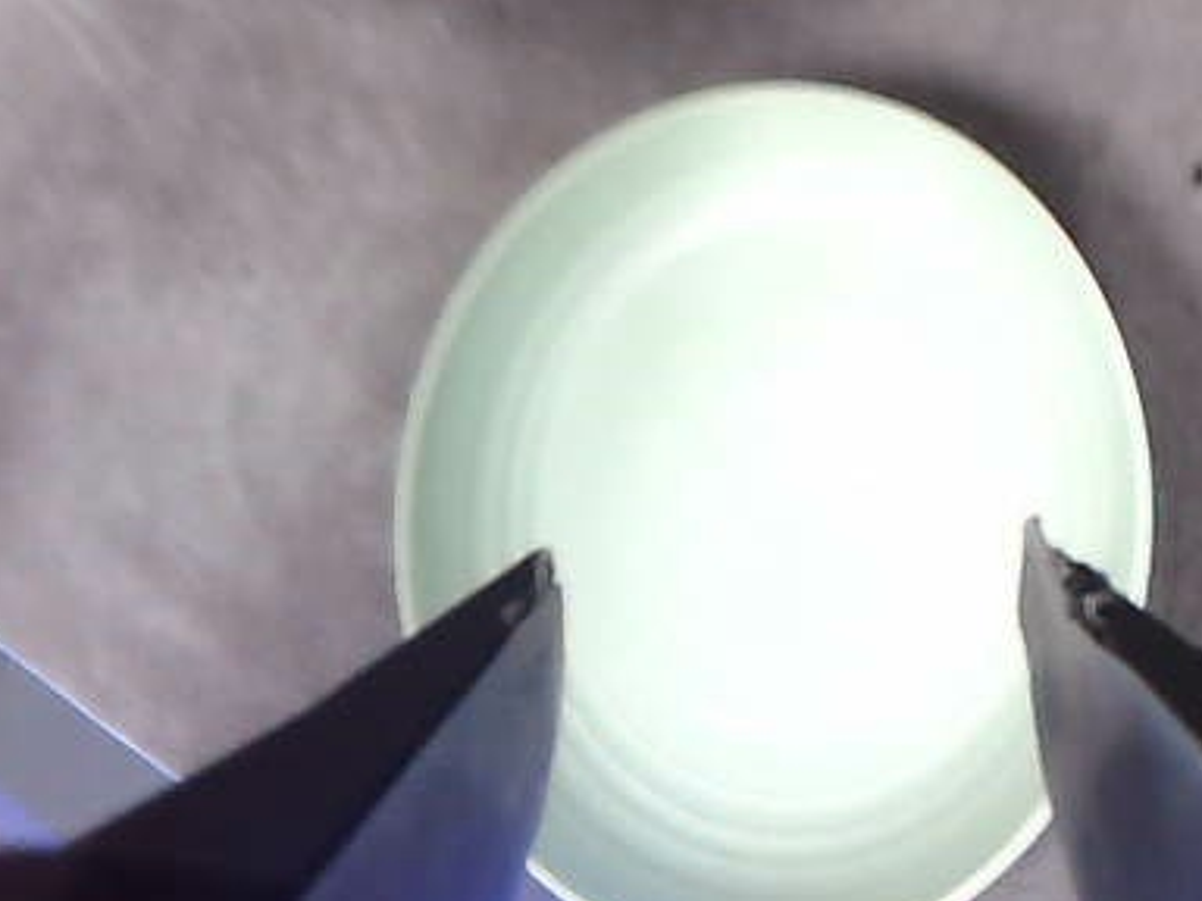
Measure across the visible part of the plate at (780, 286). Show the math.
Physical size ~ 19.8 cm
Opposite edges: (583, 146), (984, 889)
Apparent size = sqrt((984 - 583)**2 + (889 - 146)**2) = 844 px
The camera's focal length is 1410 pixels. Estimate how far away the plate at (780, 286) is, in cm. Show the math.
Depth = focal length * physical size / apparent size = 1410 * 19.8 / 844 = 33.1 cm
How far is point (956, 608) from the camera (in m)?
0.317
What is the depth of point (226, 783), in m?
0.086
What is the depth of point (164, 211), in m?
0.487
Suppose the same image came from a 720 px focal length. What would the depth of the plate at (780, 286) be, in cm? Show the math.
Depth = focal length * physical size / apparent size = 720 * 19.8 / 844 = 16.9 cm
